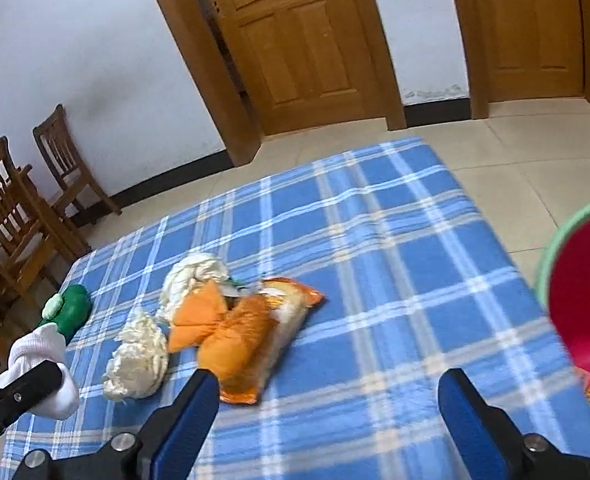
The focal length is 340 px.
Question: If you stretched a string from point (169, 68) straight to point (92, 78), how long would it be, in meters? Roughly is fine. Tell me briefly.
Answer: The distance of point (169, 68) from point (92, 78) is about 0.55 meters.

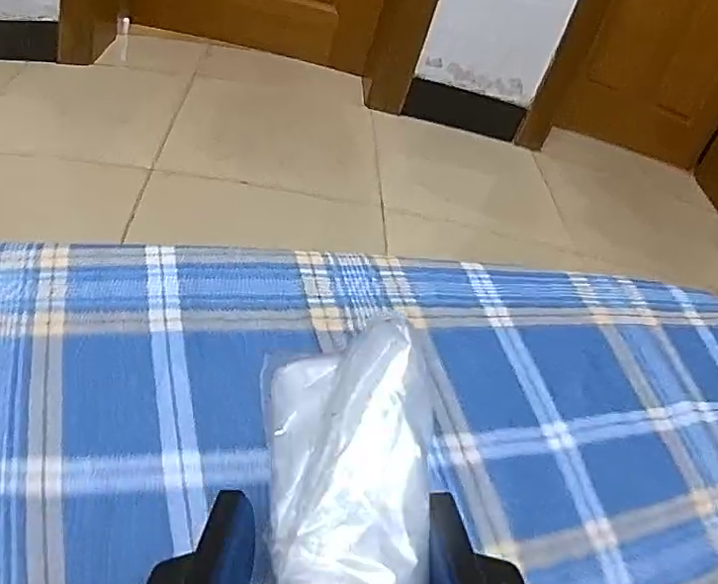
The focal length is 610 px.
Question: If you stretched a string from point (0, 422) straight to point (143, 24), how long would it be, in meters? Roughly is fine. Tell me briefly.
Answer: The distance of point (0, 422) from point (143, 24) is about 1.88 meters.

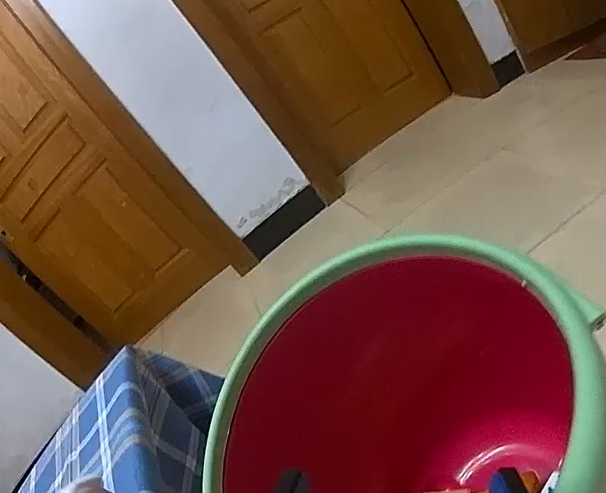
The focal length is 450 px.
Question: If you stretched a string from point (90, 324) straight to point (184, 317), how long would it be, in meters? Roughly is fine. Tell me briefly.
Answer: The distance of point (90, 324) from point (184, 317) is about 0.56 meters.

